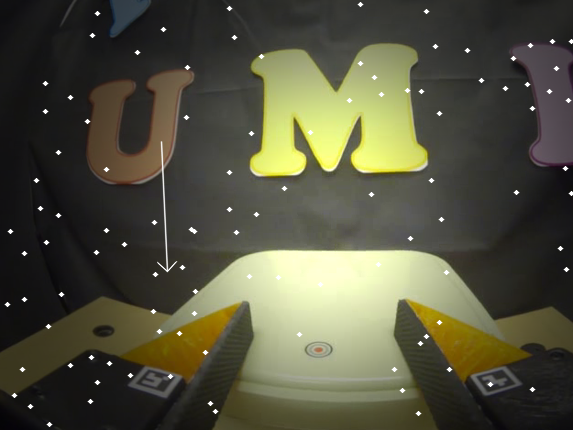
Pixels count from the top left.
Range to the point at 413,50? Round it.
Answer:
45 centimetres
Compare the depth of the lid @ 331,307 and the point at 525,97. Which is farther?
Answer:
the point at 525,97
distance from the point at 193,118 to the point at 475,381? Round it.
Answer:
65 centimetres
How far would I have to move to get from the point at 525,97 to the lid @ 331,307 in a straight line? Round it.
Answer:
57 centimetres
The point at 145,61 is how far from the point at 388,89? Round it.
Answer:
58 centimetres
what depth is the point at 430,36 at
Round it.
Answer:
43 centimetres
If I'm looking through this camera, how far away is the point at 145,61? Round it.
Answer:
57 centimetres
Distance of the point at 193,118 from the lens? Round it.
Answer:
58 centimetres
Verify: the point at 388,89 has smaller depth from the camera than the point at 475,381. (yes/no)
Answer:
no
